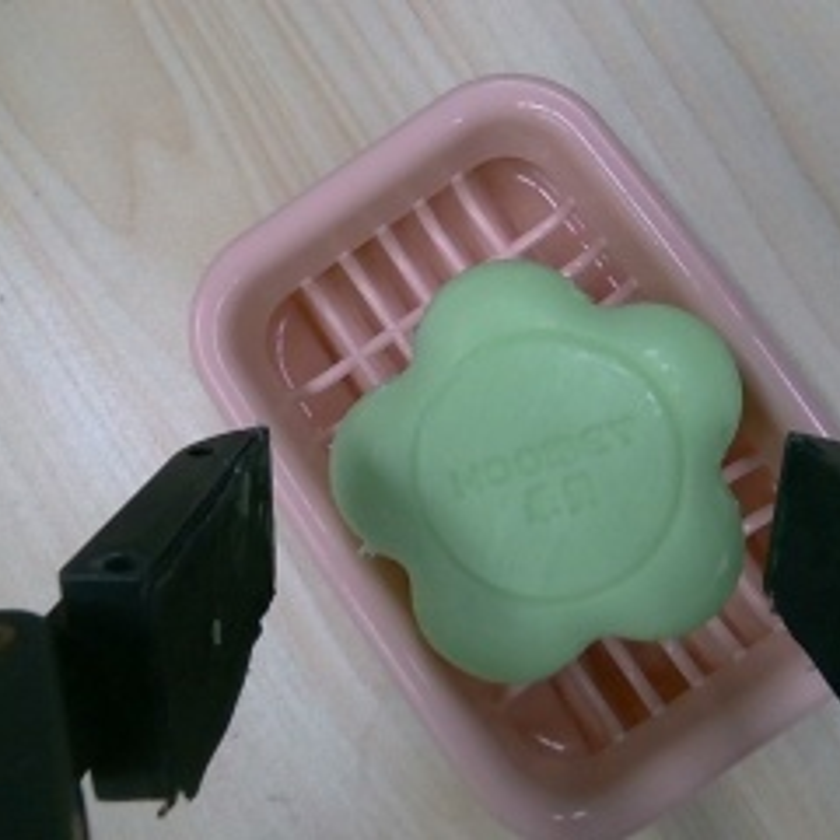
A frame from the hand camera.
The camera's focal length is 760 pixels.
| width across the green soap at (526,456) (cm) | 5.7 |
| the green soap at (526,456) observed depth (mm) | 108 |
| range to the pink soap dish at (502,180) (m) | 0.142 |
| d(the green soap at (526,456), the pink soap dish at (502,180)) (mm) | 60 |
